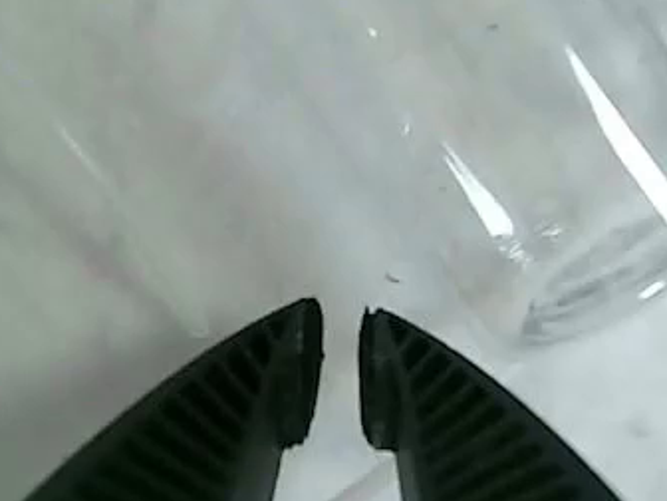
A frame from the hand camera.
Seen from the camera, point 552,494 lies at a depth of 96 mm.
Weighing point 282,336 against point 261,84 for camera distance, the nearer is point 282,336.
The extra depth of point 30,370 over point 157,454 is 53 mm.
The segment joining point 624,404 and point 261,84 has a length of 99 mm.
